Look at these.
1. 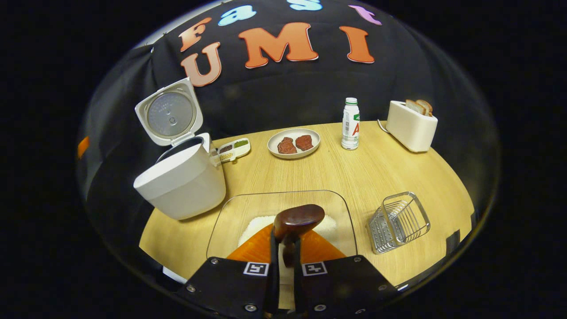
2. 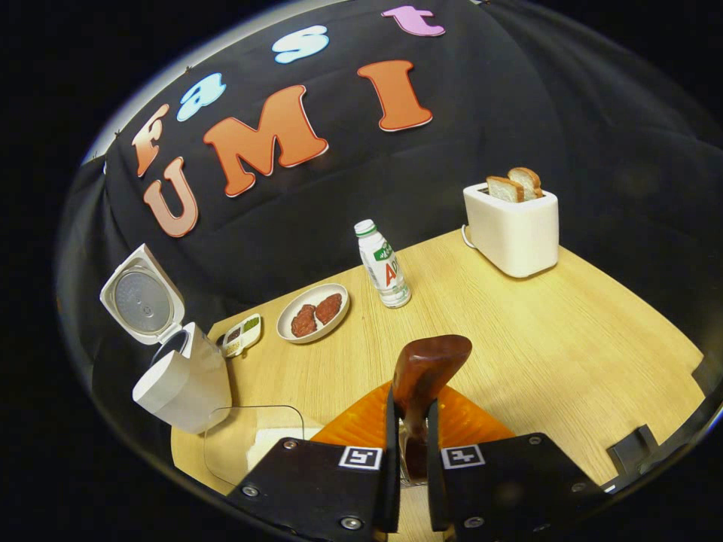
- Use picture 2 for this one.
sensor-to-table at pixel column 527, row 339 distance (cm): 27.1
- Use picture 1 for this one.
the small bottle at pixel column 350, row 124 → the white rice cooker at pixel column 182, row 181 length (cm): 49.8
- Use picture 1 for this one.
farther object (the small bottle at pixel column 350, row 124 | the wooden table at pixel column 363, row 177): small bottle
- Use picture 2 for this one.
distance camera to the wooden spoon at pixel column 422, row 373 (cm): 8.0
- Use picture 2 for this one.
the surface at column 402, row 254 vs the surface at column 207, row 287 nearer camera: surface at column 402, row 254
